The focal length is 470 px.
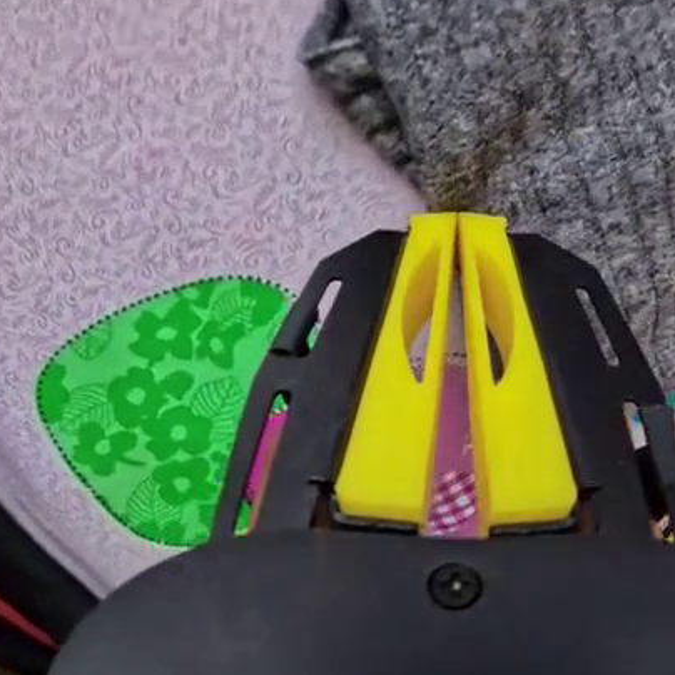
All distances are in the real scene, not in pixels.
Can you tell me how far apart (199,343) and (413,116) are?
111mm

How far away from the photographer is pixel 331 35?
0.411 feet

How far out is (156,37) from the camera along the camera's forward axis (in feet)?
0.43

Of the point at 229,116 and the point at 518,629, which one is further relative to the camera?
the point at 229,116

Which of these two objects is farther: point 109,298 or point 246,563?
point 109,298

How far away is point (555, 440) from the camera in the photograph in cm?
7.0

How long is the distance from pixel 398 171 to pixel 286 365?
9.3 cm

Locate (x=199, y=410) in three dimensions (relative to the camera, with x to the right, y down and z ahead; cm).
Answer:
(-5.5, 3.0, 18.7)

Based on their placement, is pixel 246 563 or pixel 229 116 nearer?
pixel 246 563

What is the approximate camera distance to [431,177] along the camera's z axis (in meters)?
0.13

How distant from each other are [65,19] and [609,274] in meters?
0.21

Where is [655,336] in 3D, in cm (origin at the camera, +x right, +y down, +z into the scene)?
(12.9, 0.5, 16.5)

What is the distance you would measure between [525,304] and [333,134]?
92 mm

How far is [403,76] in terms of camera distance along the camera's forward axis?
0.12 meters

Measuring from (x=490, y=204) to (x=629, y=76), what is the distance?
0.07 meters

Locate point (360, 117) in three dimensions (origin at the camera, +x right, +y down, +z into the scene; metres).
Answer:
(0.005, -0.068, 0.136)

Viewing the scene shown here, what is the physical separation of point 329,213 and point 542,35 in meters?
0.09

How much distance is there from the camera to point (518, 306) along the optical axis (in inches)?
3.56

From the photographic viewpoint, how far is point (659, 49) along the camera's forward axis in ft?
0.37

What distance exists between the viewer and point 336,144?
14.8cm

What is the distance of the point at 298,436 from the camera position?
78mm
